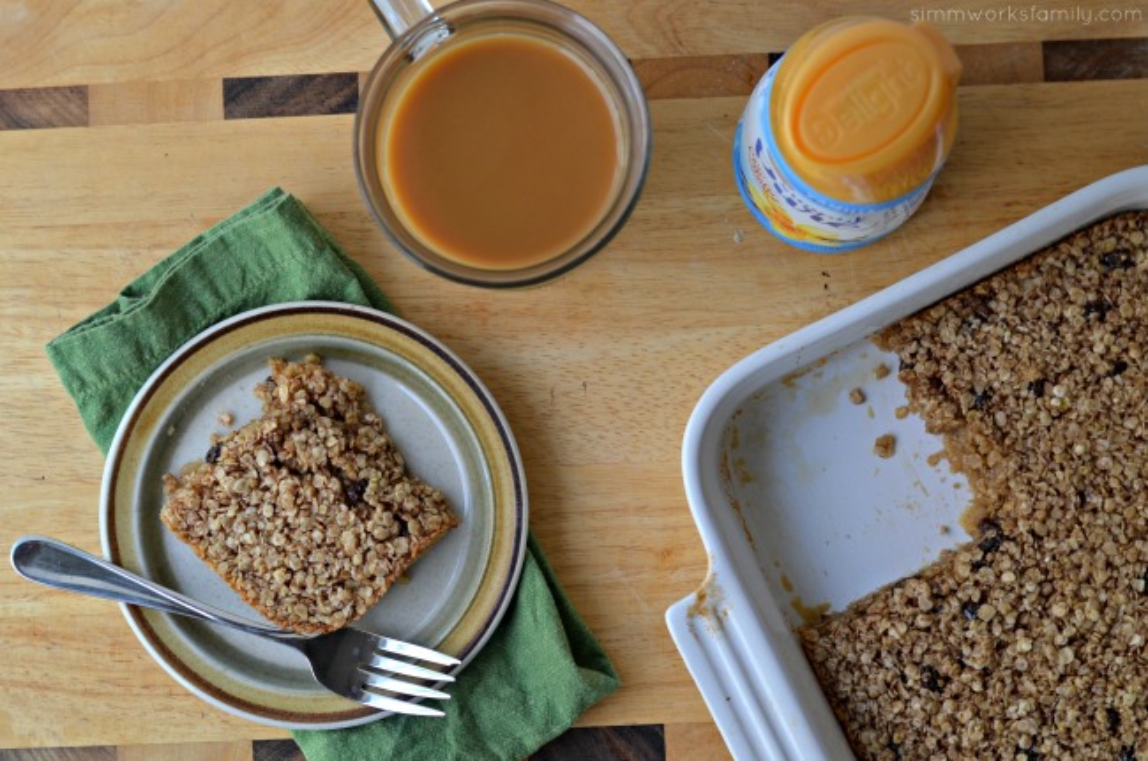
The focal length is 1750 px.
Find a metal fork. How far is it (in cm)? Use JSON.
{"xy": [324, 654], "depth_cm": 70.5}
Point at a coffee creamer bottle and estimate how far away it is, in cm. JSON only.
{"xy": [848, 131], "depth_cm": 62.5}
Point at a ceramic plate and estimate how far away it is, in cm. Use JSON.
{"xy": [430, 451], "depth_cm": 72.0}
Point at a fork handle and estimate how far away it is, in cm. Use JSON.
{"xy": [117, 583], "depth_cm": 70.3}
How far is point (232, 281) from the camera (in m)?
0.720
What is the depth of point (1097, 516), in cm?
70.3
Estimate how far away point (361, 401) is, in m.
0.719
